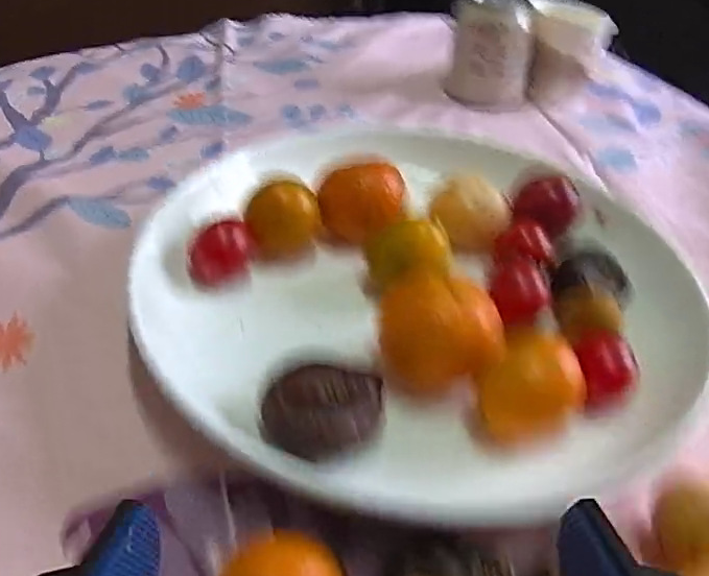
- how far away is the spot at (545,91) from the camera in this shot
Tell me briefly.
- The spot at (545,91) appears at a camera distance of 20.1 inches.
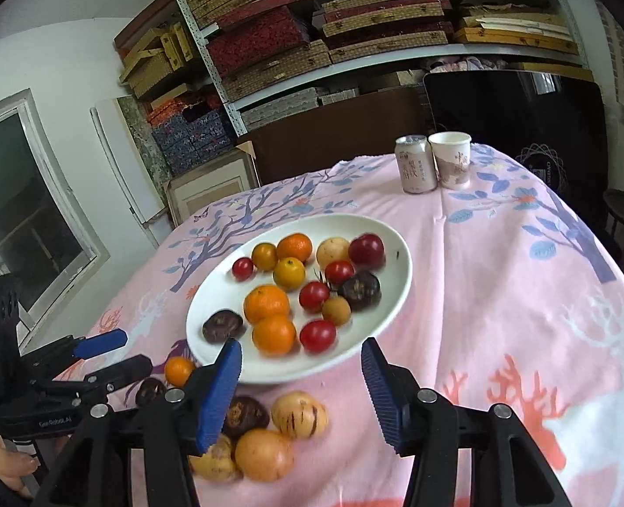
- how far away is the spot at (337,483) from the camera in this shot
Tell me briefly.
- The spot at (337,483) appears at a camera distance of 5.0 inches.
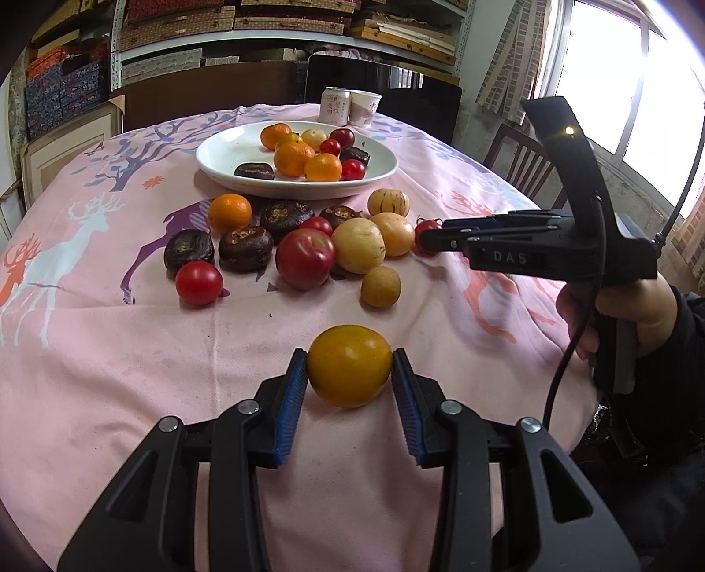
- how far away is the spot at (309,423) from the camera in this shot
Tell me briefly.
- The spot at (309,423) appears at a camera distance of 4.8 inches.
